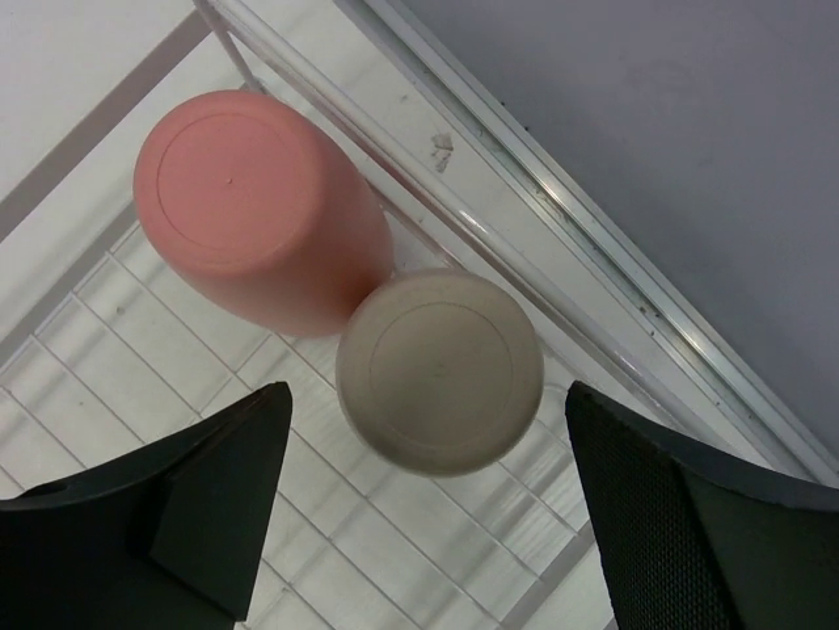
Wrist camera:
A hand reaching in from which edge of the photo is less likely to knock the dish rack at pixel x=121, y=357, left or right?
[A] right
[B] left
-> A
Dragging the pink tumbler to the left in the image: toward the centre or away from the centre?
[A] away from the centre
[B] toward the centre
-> A
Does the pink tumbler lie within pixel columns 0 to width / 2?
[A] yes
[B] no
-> A
